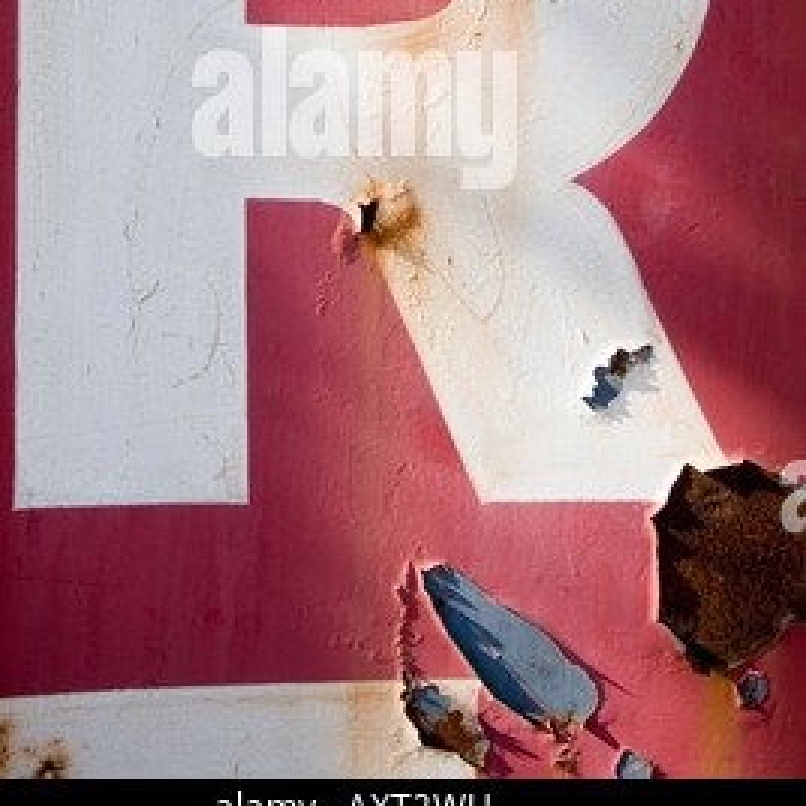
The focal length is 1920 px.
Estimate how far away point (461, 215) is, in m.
0.680
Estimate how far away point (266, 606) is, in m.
0.672
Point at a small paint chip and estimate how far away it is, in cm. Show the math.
Pixel: (512, 654)
Opposite edges: (425, 569), (584, 723)
Span in pixels = sqrt((584 - 425)**2 + (723 - 569)**2) = 221 px
Actual span ~ 7.8 cm
Depth = focal length * actual span / span in pixels = 1920 * 7.8 / 221 = 67.8 cm
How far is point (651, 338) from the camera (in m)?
0.681
